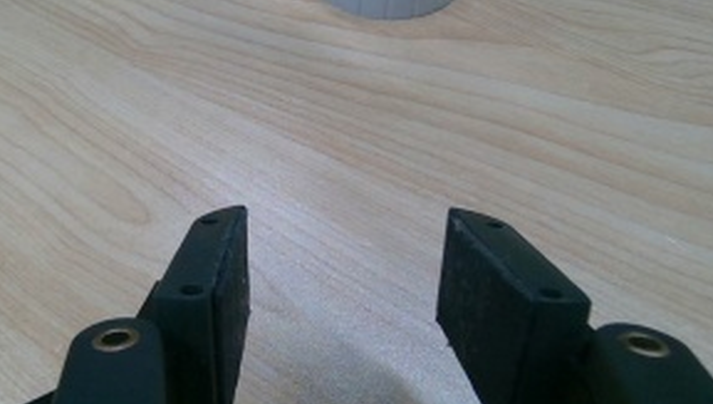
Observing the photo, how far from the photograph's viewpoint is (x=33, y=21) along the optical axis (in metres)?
0.20

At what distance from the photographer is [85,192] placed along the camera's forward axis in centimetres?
14.9

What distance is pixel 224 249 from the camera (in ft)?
0.28

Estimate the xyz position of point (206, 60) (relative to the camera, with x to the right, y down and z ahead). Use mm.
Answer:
(-53, -50, 188)

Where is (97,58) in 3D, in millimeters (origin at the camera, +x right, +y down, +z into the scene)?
(-92, -51, 186)

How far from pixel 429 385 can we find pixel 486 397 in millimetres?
39

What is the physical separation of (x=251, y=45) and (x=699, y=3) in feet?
0.56

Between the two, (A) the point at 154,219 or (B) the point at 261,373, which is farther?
(A) the point at 154,219

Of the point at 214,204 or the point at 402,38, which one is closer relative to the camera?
the point at 214,204

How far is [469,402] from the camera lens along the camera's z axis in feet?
0.39

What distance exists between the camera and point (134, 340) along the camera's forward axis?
6.6 cm

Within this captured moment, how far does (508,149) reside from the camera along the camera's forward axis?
0.17 meters

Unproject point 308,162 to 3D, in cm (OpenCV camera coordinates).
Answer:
(-1.5, -1.2, 16.1)

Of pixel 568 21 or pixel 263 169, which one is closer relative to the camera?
pixel 263 169

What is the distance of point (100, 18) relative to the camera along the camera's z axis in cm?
20.1

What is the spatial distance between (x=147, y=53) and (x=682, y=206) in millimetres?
176

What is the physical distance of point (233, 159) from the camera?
0.16 meters

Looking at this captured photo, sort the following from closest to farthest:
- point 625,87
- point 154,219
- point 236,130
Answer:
point 154,219, point 236,130, point 625,87

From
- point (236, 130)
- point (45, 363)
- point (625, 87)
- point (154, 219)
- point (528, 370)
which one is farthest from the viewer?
point (625, 87)

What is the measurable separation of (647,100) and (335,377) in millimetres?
138

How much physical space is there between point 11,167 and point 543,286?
153mm

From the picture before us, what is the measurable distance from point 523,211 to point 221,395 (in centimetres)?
10.5

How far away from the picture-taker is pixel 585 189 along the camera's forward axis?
16.0 centimetres
